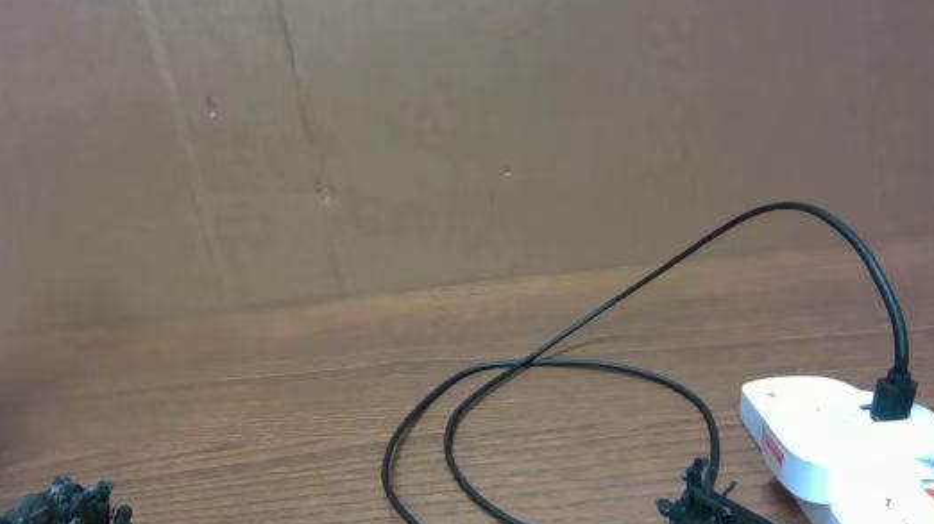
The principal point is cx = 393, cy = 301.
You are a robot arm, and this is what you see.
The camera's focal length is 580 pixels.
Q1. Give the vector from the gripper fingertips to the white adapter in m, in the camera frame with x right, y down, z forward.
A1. (0.212, 0.040, 0.165)

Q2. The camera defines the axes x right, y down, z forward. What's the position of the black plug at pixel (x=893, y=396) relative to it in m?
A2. (0.228, 0.043, 0.262)

